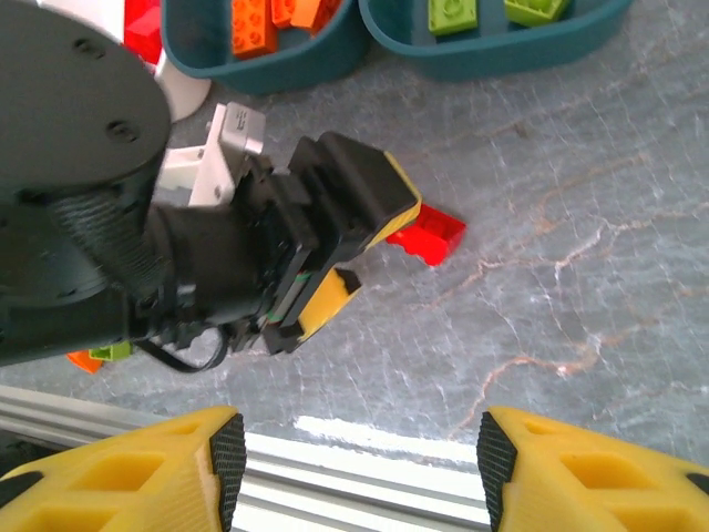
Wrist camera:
### The green lego at 463,19 would fall on which page of a book spread, left or right, if the image is printed as-is?
Right.

### If I poke the green lego at 463,19 on its right side, will it slide toward the centre of the photo?
Yes.

